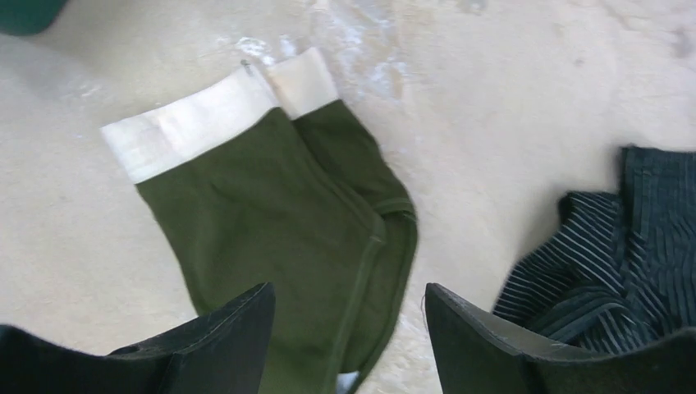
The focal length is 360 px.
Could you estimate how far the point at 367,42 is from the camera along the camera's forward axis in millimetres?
244

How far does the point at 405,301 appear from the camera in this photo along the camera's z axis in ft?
0.870

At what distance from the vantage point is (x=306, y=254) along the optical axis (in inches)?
9.97

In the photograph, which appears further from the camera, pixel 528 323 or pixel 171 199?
pixel 528 323

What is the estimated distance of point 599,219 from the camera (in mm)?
238

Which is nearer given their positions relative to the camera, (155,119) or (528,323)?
(155,119)

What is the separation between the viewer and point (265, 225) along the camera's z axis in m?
0.244

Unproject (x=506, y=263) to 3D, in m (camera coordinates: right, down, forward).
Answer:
(0.114, 0.046, 0.266)

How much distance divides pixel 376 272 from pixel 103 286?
196mm

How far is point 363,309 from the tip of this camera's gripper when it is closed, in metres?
0.125

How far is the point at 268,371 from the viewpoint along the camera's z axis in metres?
0.255

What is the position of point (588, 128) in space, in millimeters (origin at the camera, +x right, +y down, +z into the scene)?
(172, -54, 259)

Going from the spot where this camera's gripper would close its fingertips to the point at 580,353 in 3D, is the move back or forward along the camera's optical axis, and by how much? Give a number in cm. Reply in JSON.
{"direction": "back", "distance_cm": 7.6}

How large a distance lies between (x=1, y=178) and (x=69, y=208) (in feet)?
0.155

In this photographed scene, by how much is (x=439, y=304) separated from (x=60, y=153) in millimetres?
267

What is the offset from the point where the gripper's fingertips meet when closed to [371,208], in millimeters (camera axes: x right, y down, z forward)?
(14, -31, 103)

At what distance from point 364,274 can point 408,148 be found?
0.096m

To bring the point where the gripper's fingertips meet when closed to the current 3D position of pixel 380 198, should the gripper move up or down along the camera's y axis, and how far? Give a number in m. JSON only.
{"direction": "up", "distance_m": 0.038}

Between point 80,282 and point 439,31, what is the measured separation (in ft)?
1.012

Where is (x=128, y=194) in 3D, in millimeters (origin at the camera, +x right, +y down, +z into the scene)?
(-157, -5, 246)

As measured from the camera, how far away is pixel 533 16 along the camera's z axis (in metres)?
0.248

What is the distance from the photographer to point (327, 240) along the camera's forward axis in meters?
0.252

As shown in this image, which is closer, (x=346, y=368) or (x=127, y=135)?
(x=127, y=135)

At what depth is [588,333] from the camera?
0.750 ft

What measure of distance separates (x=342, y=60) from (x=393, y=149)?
0.232 ft
